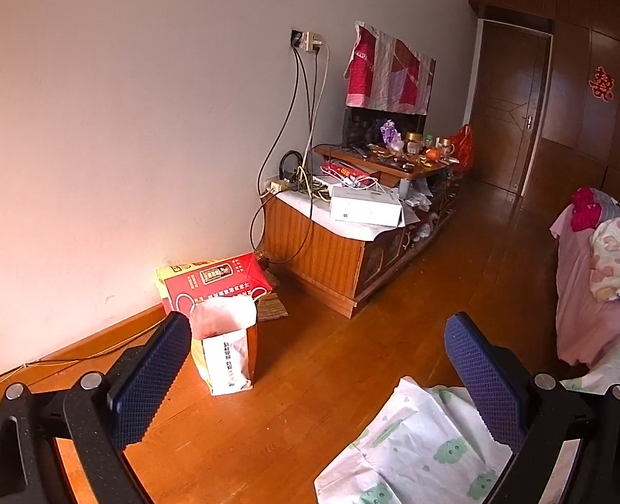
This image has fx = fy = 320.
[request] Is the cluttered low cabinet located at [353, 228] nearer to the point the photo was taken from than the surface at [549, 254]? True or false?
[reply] true
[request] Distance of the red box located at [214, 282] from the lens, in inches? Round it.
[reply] about 39 inches
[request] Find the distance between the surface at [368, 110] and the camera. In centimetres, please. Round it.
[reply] about 135 centimetres
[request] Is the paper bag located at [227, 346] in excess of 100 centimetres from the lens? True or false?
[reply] false
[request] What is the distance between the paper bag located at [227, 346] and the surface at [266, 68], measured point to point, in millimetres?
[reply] about 951 millimetres
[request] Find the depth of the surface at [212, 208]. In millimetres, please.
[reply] about 1119 millimetres
